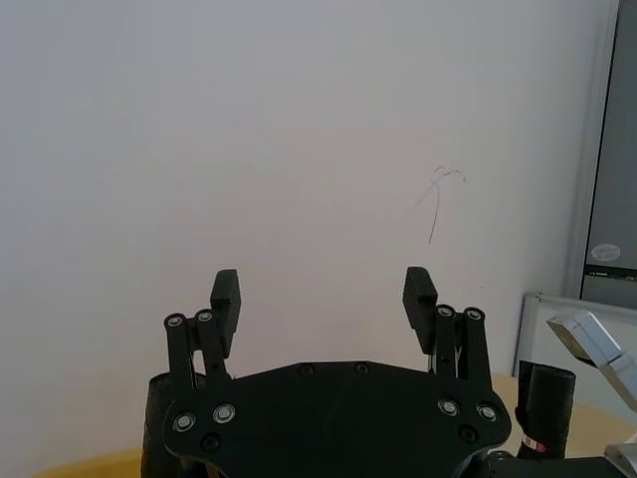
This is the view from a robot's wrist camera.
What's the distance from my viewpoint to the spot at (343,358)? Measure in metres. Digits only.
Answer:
0.591
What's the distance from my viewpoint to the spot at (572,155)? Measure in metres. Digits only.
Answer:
1.040
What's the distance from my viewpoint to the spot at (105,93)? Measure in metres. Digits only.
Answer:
0.370
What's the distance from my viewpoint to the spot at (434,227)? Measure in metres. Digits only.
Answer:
0.720
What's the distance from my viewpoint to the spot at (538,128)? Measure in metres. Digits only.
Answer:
0.918
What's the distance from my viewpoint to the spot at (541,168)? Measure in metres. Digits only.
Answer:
0.949
